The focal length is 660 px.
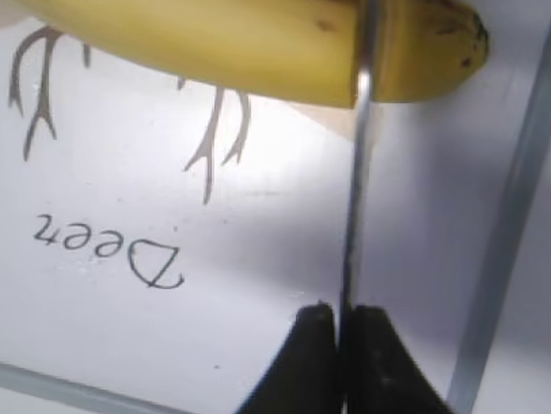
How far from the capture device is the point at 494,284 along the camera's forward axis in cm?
18.6

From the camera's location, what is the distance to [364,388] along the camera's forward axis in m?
0.09

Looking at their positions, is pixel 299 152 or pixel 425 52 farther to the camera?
pixel 299 152

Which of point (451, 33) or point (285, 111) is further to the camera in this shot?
point (285, 111)

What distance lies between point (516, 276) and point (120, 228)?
4.51 inches

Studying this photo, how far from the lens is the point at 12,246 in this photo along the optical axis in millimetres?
204

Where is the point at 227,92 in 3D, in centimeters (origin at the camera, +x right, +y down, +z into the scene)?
(-1.3, -3.1, 18.3)

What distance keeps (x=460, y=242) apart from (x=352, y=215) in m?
0.03

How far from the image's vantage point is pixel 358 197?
0.606 feet

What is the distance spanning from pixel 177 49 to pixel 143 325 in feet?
0.30

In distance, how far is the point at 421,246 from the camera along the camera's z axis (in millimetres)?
185

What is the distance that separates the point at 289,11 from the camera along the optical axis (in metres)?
0.14

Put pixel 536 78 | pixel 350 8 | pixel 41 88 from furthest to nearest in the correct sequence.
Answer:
pixel 41 88 → pixel 536 78 → pixel 350 8

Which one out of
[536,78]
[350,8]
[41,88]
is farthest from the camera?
[41,88]

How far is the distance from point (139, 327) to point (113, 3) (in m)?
0.10

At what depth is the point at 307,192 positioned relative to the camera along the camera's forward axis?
0.19m

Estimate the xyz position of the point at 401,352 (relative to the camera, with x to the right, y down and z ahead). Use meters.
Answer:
(0.019, 0.022, 0.100)

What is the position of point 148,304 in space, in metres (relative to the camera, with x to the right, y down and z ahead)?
(-0.037, 0.029, 0.202)

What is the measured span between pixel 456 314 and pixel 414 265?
0.02 meters

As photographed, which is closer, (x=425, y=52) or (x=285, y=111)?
(x=425, y=52)

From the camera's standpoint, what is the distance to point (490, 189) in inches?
7.06

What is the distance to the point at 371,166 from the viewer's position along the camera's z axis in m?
0.18
